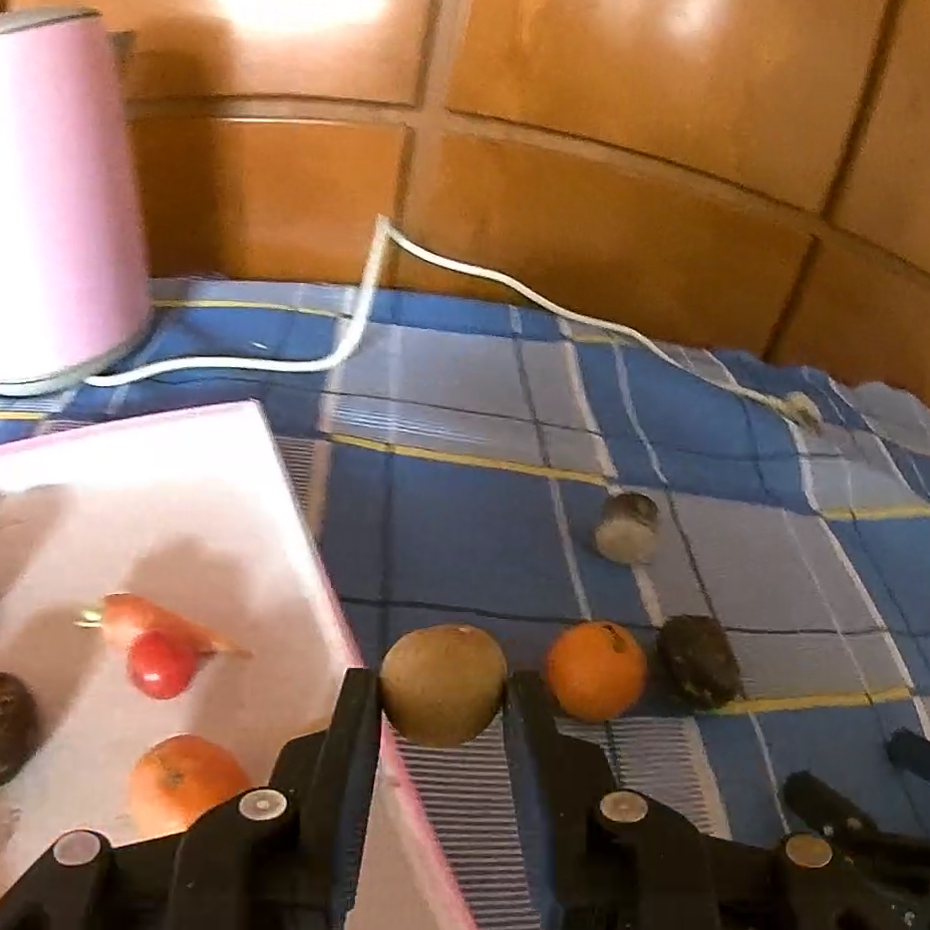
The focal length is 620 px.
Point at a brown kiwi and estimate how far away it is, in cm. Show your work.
Pixel: (444, 684)
Opposite edges: (443, 625), (443, 746)
Apparent size = 746 − 625 = 121 px
Real size ≈ 2.4 cm
Distance = focal length × real size ÷ apparent size = 620 × 2.4 ÷ 121 = 12.3 cm
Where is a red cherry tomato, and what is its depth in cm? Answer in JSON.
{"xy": [161, 664], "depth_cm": 19.9}
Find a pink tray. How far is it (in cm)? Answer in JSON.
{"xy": [43, 830], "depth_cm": 16.2}
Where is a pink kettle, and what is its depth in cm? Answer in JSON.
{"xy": [28, 198], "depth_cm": 25.4}
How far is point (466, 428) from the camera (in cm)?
37.2
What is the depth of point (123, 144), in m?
0.29
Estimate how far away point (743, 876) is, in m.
0.06
